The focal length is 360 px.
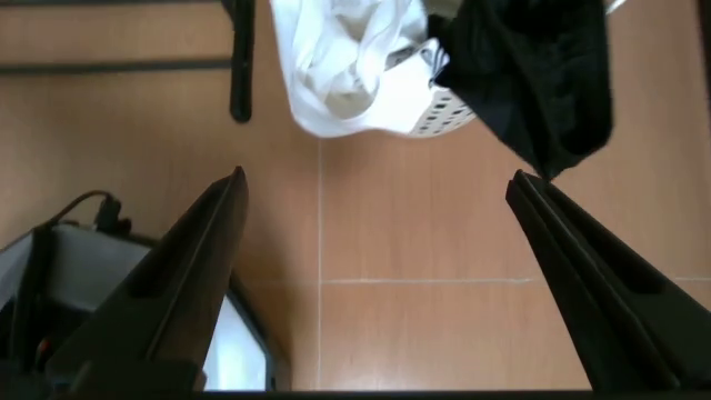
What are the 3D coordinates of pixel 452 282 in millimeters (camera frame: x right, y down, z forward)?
(200, 167, 726)

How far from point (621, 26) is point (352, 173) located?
0.688 meters

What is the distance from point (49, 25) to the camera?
0.822 metres

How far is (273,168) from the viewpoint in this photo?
0.761m

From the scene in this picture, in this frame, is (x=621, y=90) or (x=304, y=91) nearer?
(x=304, y=91)

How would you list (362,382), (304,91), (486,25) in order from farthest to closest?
(362,382)
(304,91)
(486,25)

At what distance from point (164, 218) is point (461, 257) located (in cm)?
62.1

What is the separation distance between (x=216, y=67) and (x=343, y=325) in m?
0.616

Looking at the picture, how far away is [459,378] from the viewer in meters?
0.699

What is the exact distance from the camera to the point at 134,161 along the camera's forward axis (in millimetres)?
772

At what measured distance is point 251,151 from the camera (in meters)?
0.767

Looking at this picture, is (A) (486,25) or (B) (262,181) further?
(B) (262,181)

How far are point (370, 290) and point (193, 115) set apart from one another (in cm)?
53.5

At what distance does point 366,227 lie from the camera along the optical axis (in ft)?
2.429

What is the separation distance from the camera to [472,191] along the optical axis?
74.3cm

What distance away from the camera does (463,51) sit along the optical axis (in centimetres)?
41.9

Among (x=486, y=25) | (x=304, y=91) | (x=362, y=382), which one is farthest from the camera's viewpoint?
(x=362, y=382)

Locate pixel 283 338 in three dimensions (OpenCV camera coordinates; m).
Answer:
(-0.139, 0.275, 0.714)

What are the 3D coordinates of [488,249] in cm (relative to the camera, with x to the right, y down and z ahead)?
(27.4, 10.0, 72.9)

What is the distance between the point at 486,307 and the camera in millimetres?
718

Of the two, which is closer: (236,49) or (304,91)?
(304,91)

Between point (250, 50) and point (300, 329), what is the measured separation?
0.605 metres

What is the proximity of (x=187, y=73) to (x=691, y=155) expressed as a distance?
1.106 metres
